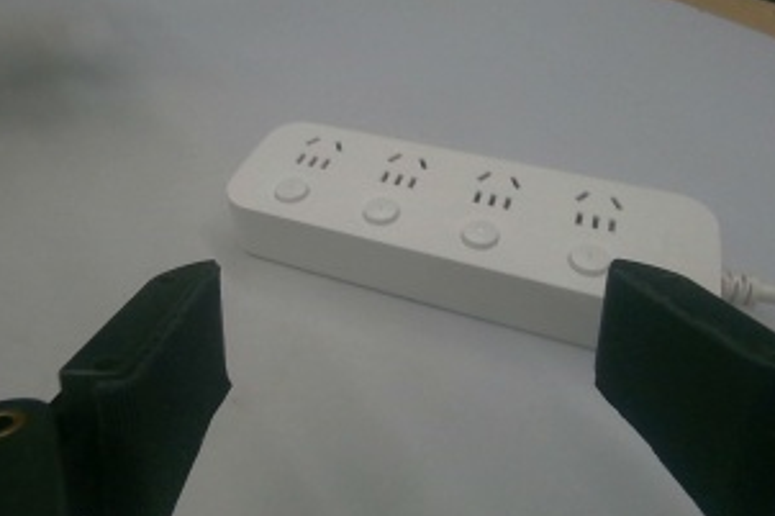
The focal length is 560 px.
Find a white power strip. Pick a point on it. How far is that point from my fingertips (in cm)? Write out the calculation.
Where the fingertips would meet: at (395, 291), depth ≈ 11.2 cm
White power strip: at (486, 237), depth ≈ 21.8 cm
Forward = object depth - fingertip depth = 21.8 - 11.2 = 10.6 cm
Right of the fingertips ≈ 4.4 cm
Down from the fingertips ≈ -1.5 cm
Distance = sqrt(forward^2 + right^2 + down^2) = sqrt(10.6^2 + 4.4^2 + (-1.5)^2) = 11.6 cm
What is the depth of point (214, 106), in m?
0.357
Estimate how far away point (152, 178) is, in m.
0.310
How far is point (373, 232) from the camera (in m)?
0.227
